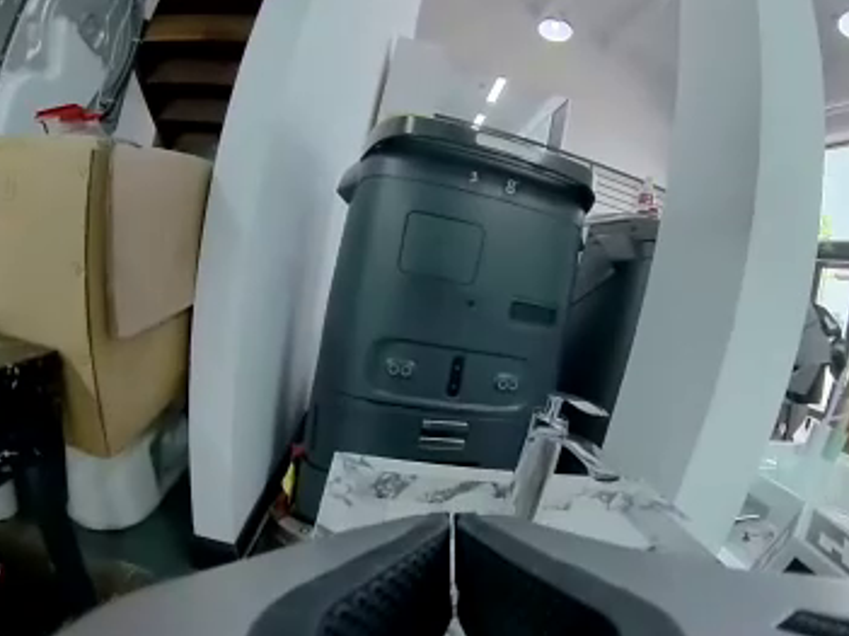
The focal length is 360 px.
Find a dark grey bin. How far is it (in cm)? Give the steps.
Position in the image: (458, 310)
Endpoints: (328, 311), (562, 343)
Apparent size = √((562 − 328)² + (343 − 311)²) = 236 px
True size ≈ 51.5 cm
Depth = focal length × true size / apparent size = 360 × 51.5 / 236 = 78.6 cm
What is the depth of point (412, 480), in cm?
41.5
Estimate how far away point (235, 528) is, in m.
0.674
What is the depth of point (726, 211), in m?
0.505
